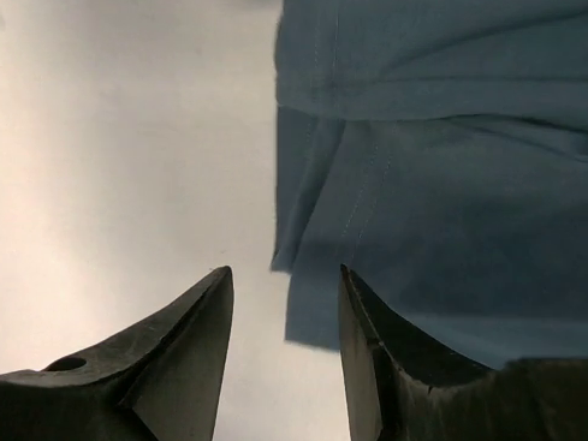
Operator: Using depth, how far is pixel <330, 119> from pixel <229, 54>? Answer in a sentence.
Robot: The real-world distance between pixel <330, 119> and pixel <229, 54> is approximately 0.050 m.
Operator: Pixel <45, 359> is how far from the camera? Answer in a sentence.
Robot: Looking through the camera, pixel <45, 359> is about 0.302 m away.
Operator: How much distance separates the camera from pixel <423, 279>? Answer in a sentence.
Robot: From where the picture was taken, pixel <423, 279> is about 0.173 m away.
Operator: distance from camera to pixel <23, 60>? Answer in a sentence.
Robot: The distance from the camera to pixel <23, 60> is 0.228 m.
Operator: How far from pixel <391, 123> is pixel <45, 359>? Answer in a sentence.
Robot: A straight line from pixel <45, 359> to pixel <391, 123> would be 0.268 m long.
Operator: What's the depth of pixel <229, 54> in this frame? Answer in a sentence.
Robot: The range from the camera to pixel <229, 54> is 0.186 m.
